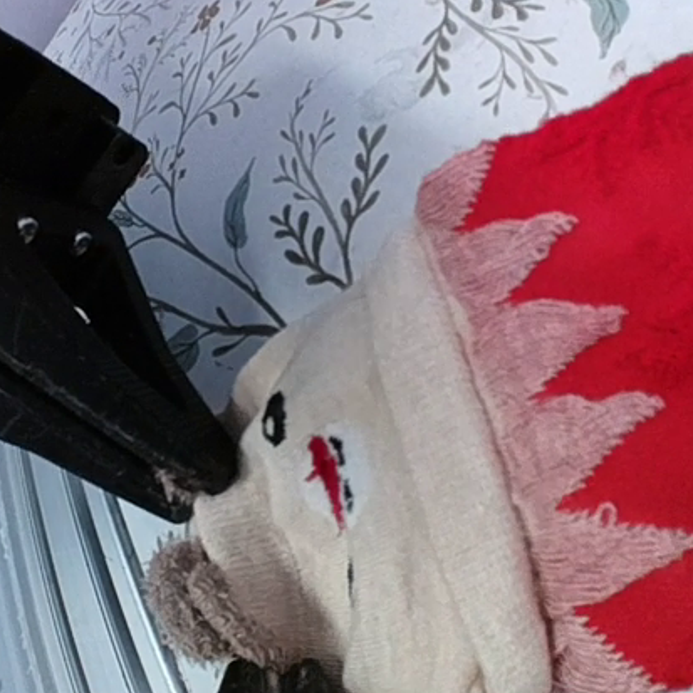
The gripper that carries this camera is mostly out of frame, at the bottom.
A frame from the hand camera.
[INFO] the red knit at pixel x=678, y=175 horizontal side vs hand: Right.
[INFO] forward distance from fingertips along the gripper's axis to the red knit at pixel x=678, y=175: 7 millimetres.
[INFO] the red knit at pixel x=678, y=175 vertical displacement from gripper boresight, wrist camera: Up by 88 millimetres.
